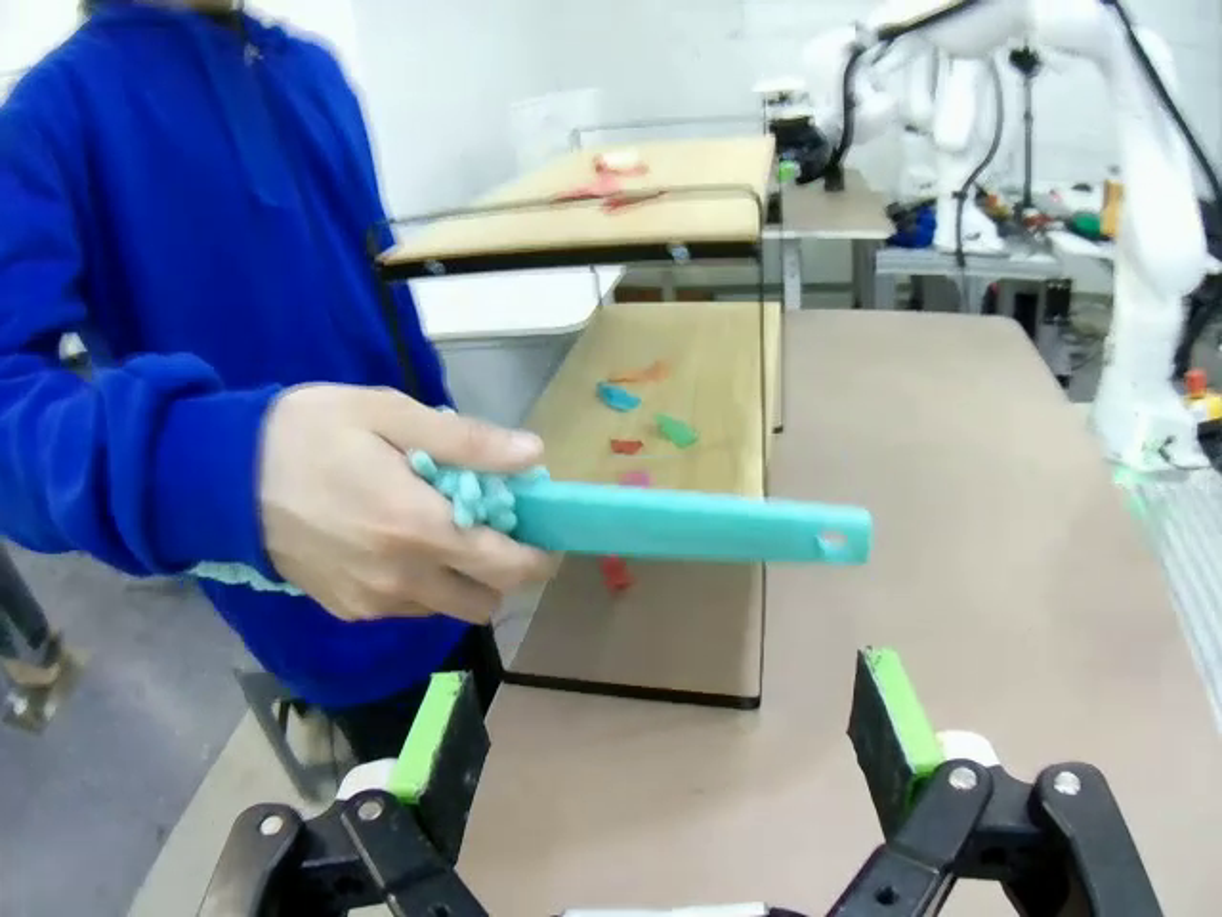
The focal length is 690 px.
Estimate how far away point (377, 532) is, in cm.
24.2
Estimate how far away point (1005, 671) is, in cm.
47.5
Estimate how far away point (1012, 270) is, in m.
1.715
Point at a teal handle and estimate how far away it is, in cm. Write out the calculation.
Position in the image: (562, 516)
Edges: (516, 513), (872, 540)
Size in the image = √((872 - 516)² + (540 - 513)²) = 357 px
True size ≈ 13.9 cm
Depth = focal length × true size / size in the image = 690 × 13.9 / 357 = 26.9 cm
